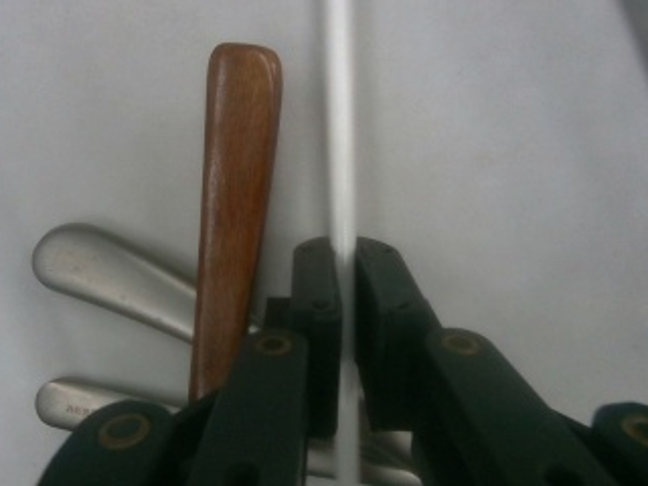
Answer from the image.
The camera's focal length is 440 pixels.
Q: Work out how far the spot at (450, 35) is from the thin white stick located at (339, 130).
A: 0.036 metres
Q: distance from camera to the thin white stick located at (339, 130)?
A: 0.109 metres
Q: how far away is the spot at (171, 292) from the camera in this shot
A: 0.106 metres
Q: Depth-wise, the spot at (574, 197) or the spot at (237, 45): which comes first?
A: The spot at (237, 45)
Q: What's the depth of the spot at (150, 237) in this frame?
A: 0.109 metres
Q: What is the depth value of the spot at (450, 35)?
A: 0.109 metres
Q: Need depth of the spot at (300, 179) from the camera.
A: 0.110 metres
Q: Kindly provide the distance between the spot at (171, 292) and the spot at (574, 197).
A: 0.102 metres
